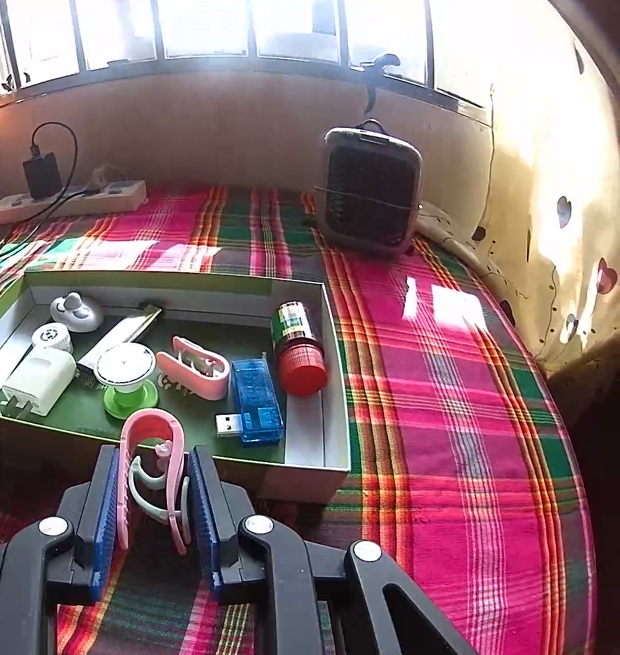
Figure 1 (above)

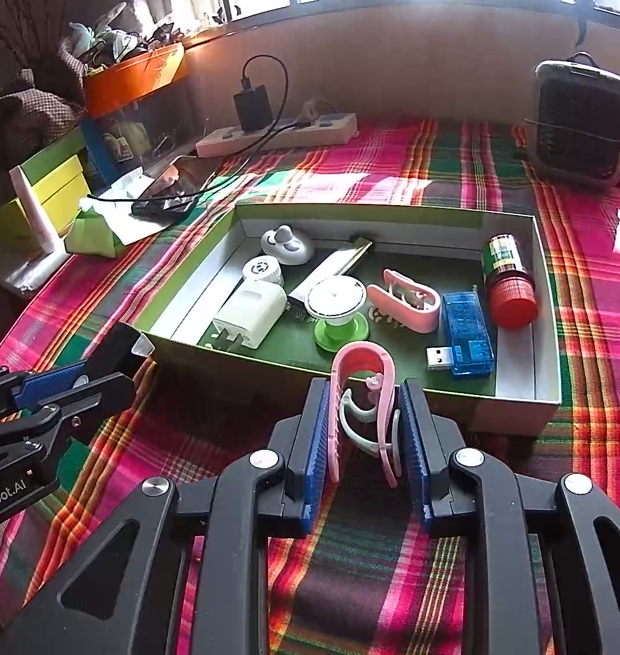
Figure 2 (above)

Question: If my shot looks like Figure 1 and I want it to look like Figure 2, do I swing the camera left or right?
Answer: left

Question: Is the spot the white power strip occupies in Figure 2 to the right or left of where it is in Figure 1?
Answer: right

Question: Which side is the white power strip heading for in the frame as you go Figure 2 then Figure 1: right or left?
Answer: left

